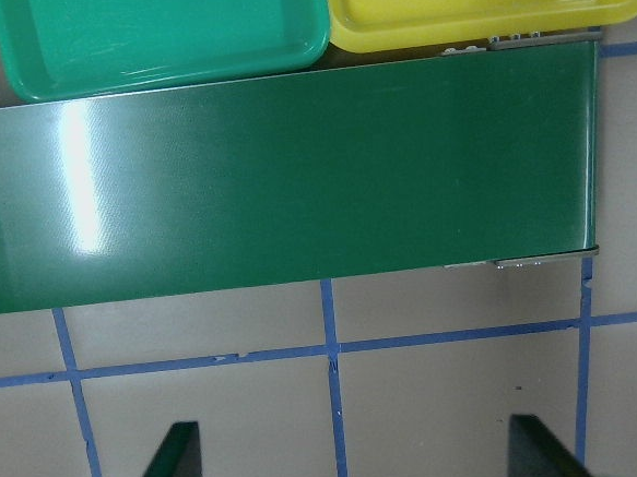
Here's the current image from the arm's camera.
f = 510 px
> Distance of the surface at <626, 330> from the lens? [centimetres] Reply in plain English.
From where the picture was taken, the surface at <626, 330> is about 47.9 cm away.
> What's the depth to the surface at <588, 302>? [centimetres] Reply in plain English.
Judging by eye, the surface at <588, 302> is 47.1 cm from the camera.
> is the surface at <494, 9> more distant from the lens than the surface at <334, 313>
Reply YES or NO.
NO
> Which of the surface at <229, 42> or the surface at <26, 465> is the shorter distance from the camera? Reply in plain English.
Comparing how far the surface at <229, 42> and the surface at <26, 465> are from the camera, the nearer is the surface at <229, 42>.
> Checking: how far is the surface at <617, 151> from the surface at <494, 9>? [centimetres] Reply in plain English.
A string stretched from the surface at <617, 151> to the surface at <494, 9> would measure 16.2 cm.
